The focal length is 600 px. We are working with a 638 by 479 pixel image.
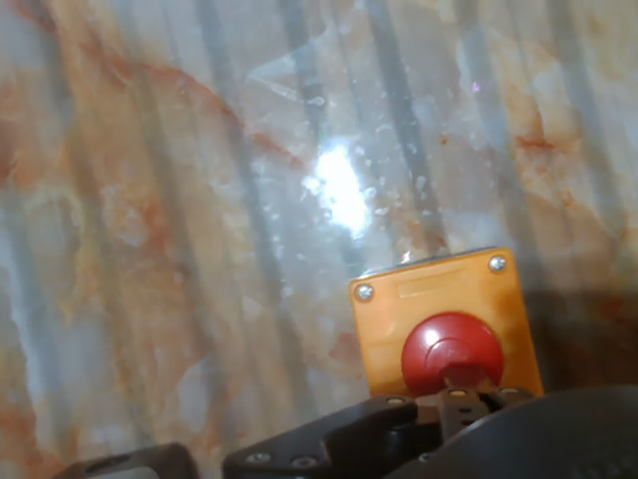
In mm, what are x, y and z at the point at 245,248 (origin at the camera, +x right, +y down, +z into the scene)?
(-40, 5, 334)

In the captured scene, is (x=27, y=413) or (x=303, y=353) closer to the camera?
(x=303, y=353)

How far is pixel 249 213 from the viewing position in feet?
1.095

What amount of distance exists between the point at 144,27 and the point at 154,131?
0.189 feet

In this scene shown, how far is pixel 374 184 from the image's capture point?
12.71 inches

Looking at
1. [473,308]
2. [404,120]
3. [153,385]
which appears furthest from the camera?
[153,385]

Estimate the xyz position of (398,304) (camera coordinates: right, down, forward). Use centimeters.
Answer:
(3.4, 2.8, 25.7)

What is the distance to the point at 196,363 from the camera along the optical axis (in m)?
0.337

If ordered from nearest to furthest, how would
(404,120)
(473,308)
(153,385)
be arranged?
(473,308) → (404,120) → (153,385)

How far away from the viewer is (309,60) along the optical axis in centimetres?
32.8

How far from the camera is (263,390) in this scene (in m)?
0.331

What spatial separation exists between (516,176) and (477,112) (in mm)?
39

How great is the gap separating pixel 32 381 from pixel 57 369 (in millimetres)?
16

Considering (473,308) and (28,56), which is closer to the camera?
(473,308)

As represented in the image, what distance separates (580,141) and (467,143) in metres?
0.058

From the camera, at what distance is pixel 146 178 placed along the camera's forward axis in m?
0.343

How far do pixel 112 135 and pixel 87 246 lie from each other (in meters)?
0.064

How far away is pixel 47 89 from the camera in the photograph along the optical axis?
352 mm

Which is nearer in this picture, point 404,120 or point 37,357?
point 404,120

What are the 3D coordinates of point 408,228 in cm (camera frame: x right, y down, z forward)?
(4.8, -0.6, 32.0)

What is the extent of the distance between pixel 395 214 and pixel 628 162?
0.403 ft

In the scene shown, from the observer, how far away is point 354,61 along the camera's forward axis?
32.4 centimetres

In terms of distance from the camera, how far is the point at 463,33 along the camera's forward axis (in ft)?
1.034
